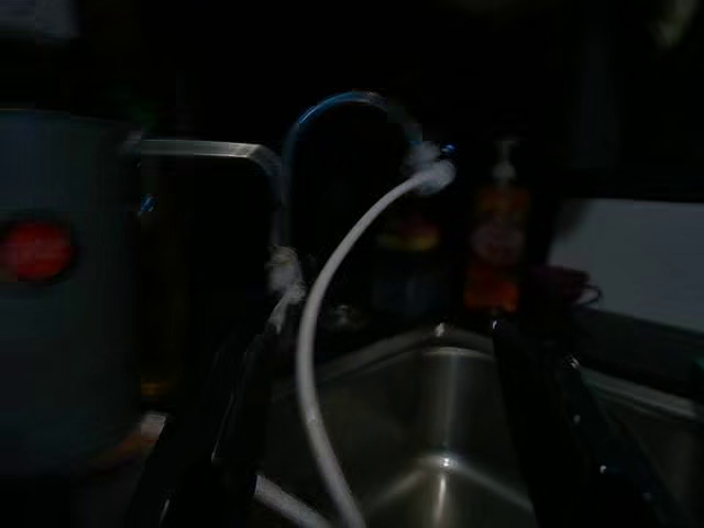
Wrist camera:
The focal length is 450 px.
Estimate how far from the lens the point at x=580, y=388 is. Report lengths in cm. Just the number.
Answer:
7.5
Estimate how far from the lens the point at x=42, y=293 is. Report lengths in cm. Just the number.
Answer:
29.0
Estimate how far from the lens the point at x=504, y=246 is. Report lengths in cm. Just the number.
Answer:
66.3
Estimate how far from the lens the point at x=503, y=207 is. Report lengths in cm. Just the number.
Answer:
66.2
Estimate how far from the lens the point at x=664, y=440 is. Report lengths in cm. Just the number.
Answer:
48.0
